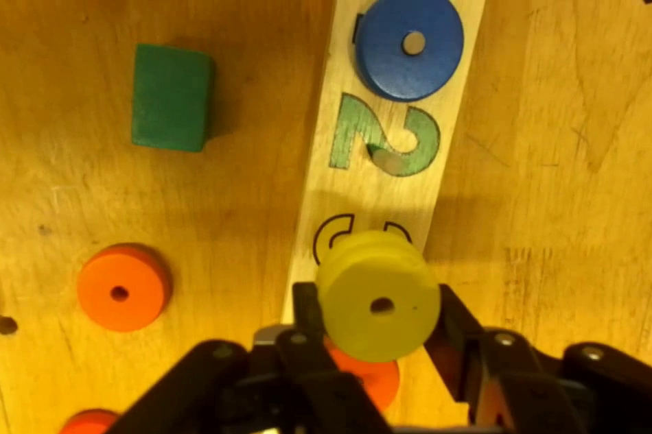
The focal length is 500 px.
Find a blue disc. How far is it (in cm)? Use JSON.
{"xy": [403, 76], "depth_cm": 16.6}
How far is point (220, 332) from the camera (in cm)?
22.7
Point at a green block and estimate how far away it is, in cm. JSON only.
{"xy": [171, 69], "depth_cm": 15.9}
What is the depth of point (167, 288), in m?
0.212
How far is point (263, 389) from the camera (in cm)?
11.8
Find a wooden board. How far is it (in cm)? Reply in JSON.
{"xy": [574, 240], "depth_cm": 22.4}
